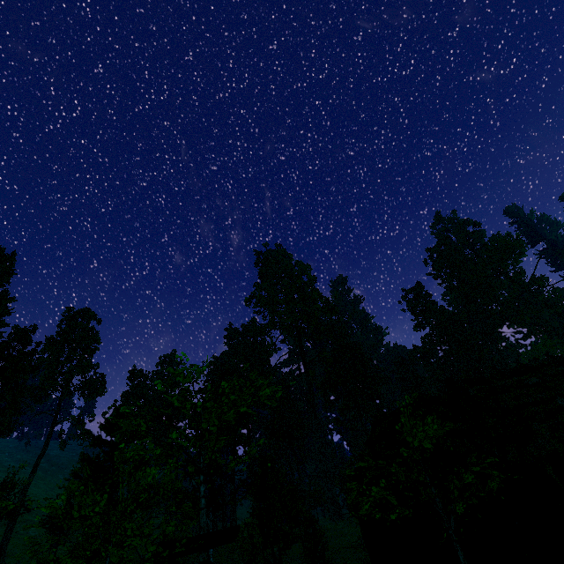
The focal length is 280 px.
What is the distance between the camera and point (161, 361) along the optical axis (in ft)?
189

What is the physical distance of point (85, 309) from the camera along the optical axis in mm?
45219

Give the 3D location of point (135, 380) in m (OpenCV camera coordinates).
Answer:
(-25.15, 16.84, 48.34)

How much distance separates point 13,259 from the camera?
38625 millimetres

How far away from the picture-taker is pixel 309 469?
7569 centimetres

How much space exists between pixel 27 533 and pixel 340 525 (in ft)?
145

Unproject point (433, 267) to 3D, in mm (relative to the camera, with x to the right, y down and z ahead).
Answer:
(33563, -3229, 62625)

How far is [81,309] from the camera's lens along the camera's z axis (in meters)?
46.3

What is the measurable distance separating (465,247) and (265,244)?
172ft

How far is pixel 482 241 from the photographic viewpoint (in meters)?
68.2

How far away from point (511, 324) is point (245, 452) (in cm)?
6043

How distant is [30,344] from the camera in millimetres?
37844

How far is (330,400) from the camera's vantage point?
166 feet

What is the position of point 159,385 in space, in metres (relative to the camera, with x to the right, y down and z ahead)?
(-7.56, 6.37, 17.34)

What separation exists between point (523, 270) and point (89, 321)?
87.5 meters

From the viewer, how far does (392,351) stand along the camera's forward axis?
79.1 metres
